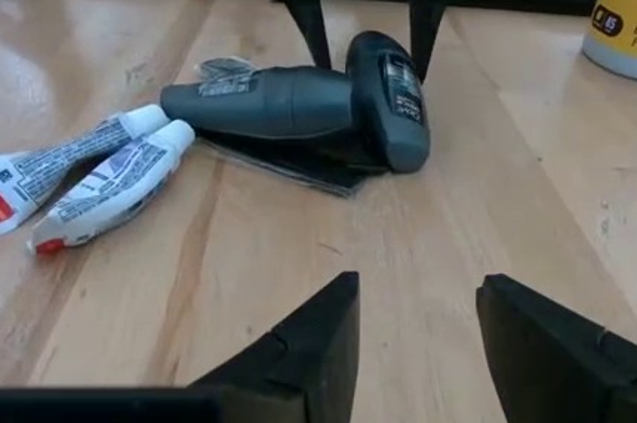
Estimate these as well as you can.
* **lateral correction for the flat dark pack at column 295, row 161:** left by 5.2 centimetres
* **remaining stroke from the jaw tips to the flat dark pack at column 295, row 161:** 16.0 centimetres
